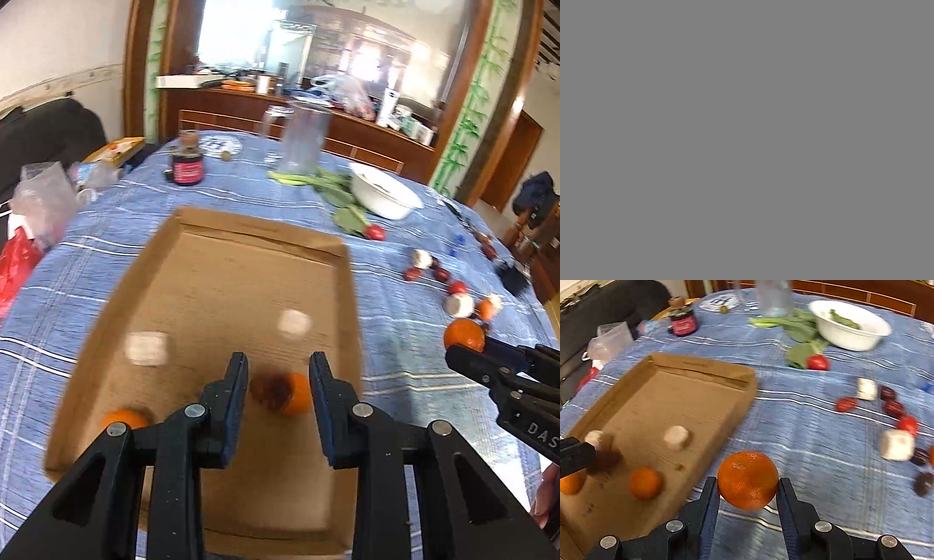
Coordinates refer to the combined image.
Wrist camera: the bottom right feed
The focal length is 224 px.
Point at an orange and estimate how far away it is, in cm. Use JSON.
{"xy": [748, 479], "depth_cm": 11.0}
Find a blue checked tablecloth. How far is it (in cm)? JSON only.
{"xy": [822, 501], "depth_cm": 19.4}
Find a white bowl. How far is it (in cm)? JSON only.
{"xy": [850, 328], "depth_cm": 29.4}
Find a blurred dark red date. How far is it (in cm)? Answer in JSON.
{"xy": [607, 459], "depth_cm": 25.1}
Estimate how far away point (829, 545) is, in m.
0.07
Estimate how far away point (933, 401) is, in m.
0.24
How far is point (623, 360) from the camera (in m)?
0.40
